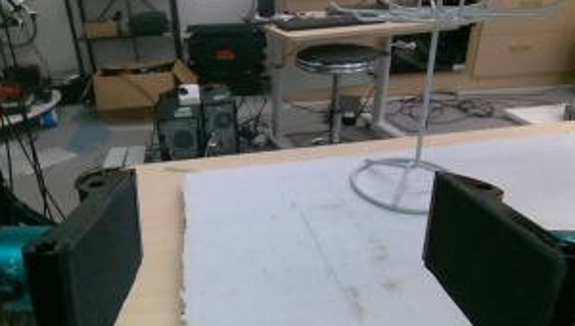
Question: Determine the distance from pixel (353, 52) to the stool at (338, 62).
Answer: about 5.6 inches

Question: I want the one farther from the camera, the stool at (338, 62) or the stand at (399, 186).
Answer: the stool

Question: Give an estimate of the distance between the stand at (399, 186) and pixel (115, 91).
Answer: about 92.7 inches

